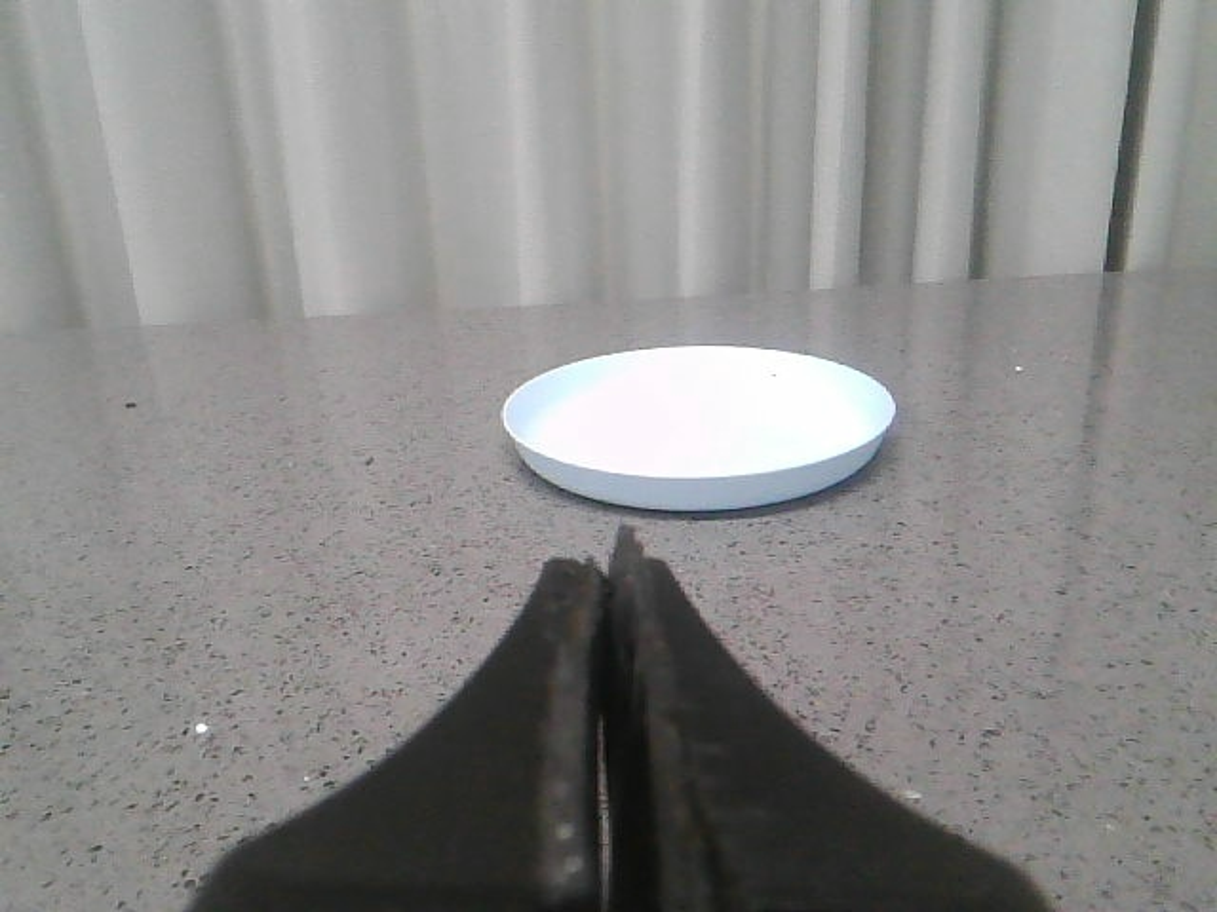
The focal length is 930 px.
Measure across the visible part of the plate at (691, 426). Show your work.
Physical span: about 17.4 cm
Opposite edges: (506, 428), (887, 428)
Span in pixels = 887 - 506 = 381 px
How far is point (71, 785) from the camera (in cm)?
24.5
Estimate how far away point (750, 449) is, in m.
0.438
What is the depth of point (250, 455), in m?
0.463
